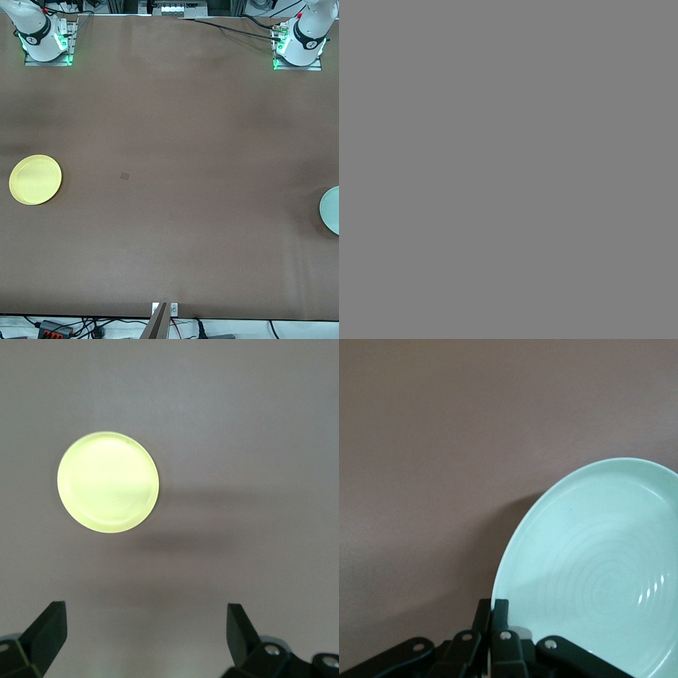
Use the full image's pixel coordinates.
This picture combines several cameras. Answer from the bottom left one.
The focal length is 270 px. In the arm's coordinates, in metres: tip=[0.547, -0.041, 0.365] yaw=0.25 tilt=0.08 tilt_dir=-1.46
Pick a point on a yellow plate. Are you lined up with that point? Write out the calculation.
Yellow plate: at (108, 481)
Going straight down, the gripper lands at: (161, 502)
Gap right in the image ≈ -0.099 m
Gap up in the image ≈ 0.043 m
Image right, in the arm's axes = (cos(yaw), sin(yaw)) = (cos(0.25), sin(0.25)) = (0.969, 0.247)
Image up, in the arm's axes = (-sin(yaw), cos(yaw)) = (-0.247, 0.969)
Move = gap right × image right + gap up × image up = -0.099 × (0.969, 0.247) + 0.043 × (-0.247, 0.969) = (-0.107, 0.017) m
Target = tip + move = (0.547, -0.041) + (-0.107, 0.017) = (0.440, -0.024) m
Length of the move = √((-0.107)² + 0.017²) = 0.108 m
Lined up (within 0.02 m)? 0.108 ≥ 0.02, so no
